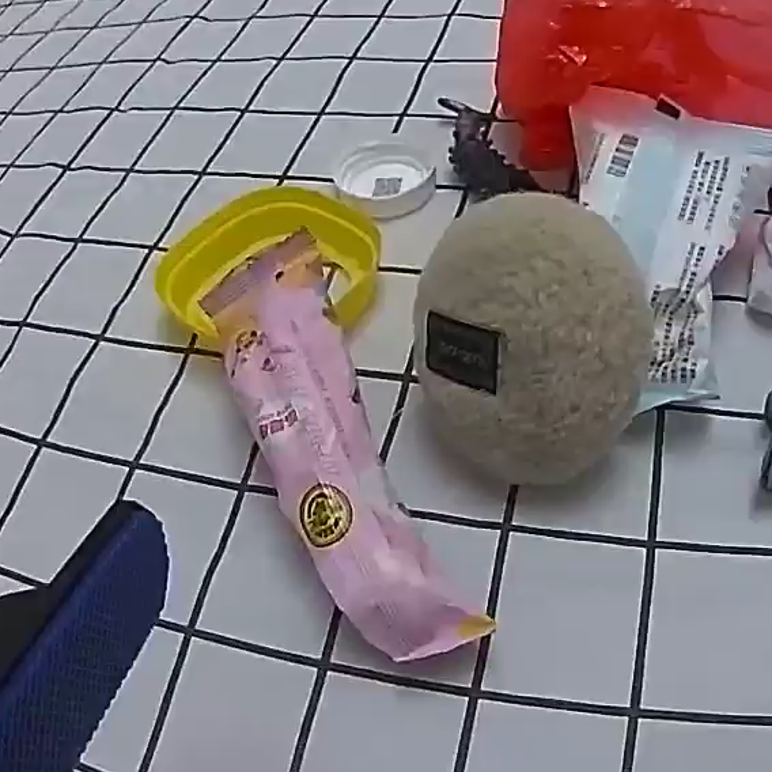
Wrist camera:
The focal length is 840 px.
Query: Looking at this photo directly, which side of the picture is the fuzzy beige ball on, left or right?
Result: right
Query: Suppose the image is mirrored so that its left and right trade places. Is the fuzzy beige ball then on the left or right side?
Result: left
